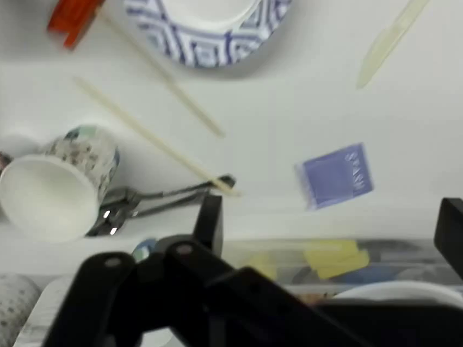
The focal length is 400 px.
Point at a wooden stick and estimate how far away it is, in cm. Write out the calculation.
Pixel: (82, 82)
Opposite edges: (72, 78), (233, 195)
Size in the image = √((233 - 72)² + (195 - 78)²) = 199 px
Real size ≈ 21.8 cm
Distance from the camera = focal length × real size / size in the image = 400 × 21.8 / 199 = 43.8 cm
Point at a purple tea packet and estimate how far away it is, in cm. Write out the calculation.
Pixel: (335, 178)
Opposite edges: (304, 187), (367, 166)
Size in the image = √((367 - 304)² + (187 - 166)²) = 66 px
Real size ≈ 7.6 cm
Distance from the camera = focal length × real size / size in the image = 400 × 7.6 / 66 = 46.1 cm
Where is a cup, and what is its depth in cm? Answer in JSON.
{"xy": [55, 180], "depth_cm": 36.0}
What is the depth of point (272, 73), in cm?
41.2
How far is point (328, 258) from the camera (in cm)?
48.3
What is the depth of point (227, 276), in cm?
9.6
